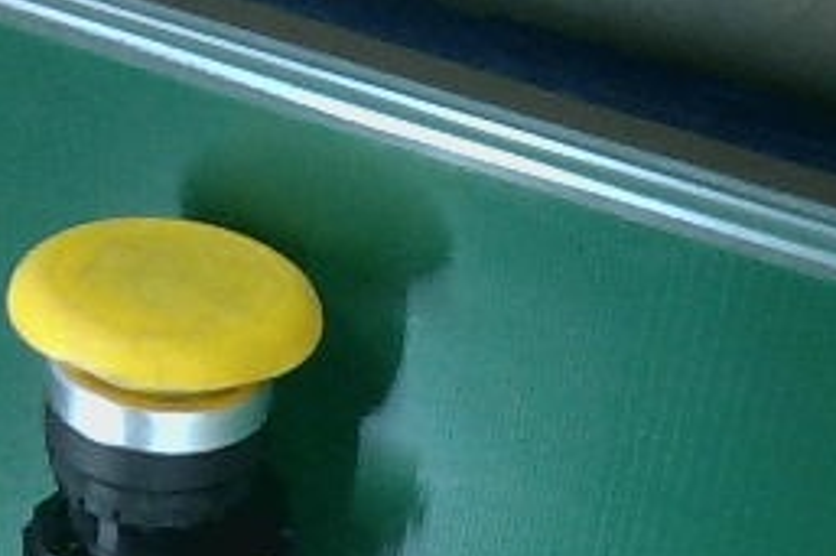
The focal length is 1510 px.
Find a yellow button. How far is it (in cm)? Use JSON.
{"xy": [161, 307], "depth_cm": 19.3}
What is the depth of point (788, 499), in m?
0.19
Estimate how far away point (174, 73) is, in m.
0.21
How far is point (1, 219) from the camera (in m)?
0.23
